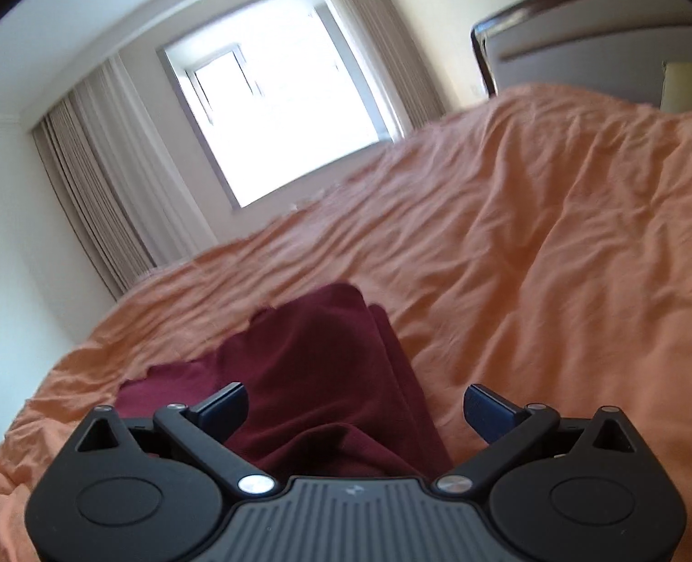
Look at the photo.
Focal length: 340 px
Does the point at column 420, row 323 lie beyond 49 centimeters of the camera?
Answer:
No.
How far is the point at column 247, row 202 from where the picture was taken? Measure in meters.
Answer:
About 2.631 meters from the camera.
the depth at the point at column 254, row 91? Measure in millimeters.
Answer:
Close to 2636 millimeters.
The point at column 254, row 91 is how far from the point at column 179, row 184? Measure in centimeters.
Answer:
About 109.5 centimeters, straight-line.
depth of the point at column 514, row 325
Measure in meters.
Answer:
It's roughly 0.193 meters from the lens.
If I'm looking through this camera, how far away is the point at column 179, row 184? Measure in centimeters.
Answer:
236.8 centimeters from the camera.
